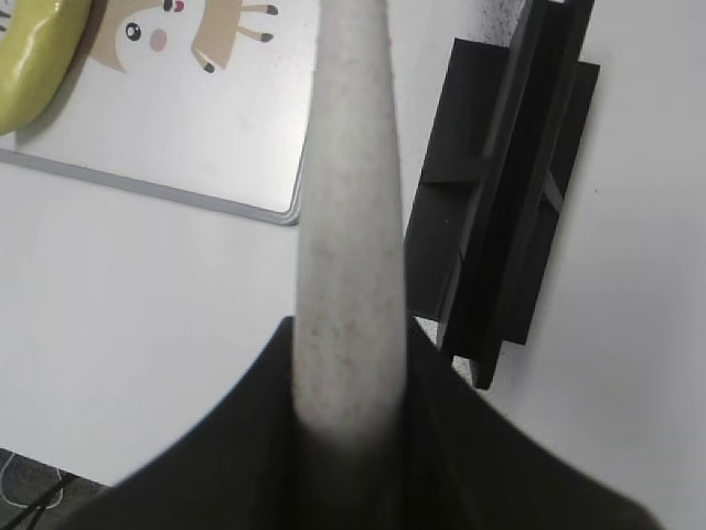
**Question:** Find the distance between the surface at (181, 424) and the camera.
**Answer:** Looks like 34.1 centimetres.

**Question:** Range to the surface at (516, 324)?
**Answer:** Depth: 29.9 centimetres.

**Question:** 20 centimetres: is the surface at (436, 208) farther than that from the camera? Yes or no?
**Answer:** Yes.

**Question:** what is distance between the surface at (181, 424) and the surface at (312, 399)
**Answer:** That's roughly 29.3 centimetres.

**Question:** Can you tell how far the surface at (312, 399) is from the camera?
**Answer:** 8.2 centimetres or so.

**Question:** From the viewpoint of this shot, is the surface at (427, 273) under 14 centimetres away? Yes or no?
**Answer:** No.

